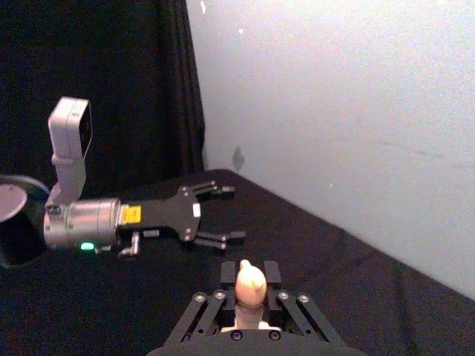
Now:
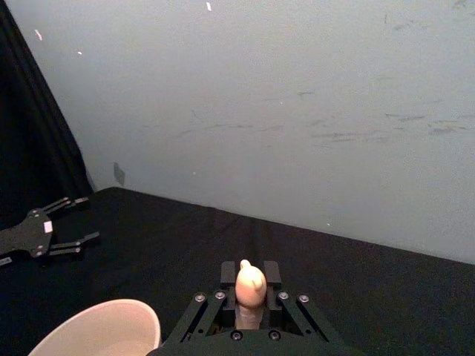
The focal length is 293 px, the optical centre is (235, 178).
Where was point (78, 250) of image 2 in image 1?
[223, 247]
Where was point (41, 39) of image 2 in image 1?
[203, 12]
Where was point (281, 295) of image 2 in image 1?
on the gripper
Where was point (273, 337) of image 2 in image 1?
on the gripper
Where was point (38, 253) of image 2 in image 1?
[187, 237]
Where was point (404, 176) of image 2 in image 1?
out of view
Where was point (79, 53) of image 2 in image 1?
[239, 31]
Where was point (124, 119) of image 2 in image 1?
[266, 107]
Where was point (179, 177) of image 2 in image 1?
[309, 183]
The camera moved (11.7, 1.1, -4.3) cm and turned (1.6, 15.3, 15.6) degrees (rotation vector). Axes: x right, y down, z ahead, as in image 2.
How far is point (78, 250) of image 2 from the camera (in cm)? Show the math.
In image 1: (223, 247)
Lens distortion: small
Without the rotation = (223, 247) rotated by (-1.6, -15.3, -15.6) degrees = (164, 270)
Parallax in x = 164 - 78 = 86 px
Pixels from centre = 164 - 235 = -71 px
Depth = (focal length * move right - pixels from centre * move ahead) / parallax = (293 * 11.7 - (-71) * (-4.3)) / 86 = (3428.1 - 305.3) / 86 = 3122.8 / 86 = 36.3 cm
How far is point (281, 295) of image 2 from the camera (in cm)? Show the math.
In image 1: it moves with the camera, so can't triangulate
Depth ~ 13.6 cm
